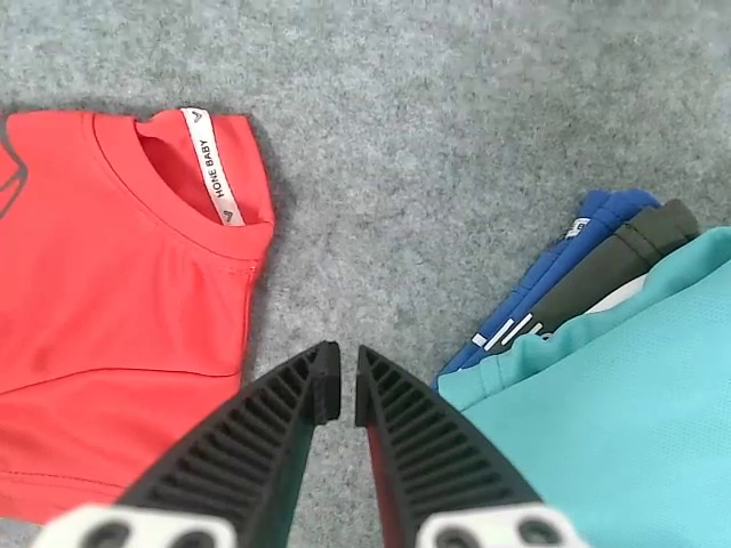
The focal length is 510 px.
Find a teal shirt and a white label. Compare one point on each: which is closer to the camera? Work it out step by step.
Teal shirt: at (610, 411), depth ≈ 18.7 cm
White label: at (199, 122), depth ≈ 22.8 cm
Compare the depths: 18.7 < 22.8
Closer: teal shirt
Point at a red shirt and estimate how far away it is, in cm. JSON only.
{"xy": [128, 276], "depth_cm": 23.5}
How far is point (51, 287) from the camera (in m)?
0.24
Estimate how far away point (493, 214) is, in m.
0.25
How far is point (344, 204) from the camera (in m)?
0.24
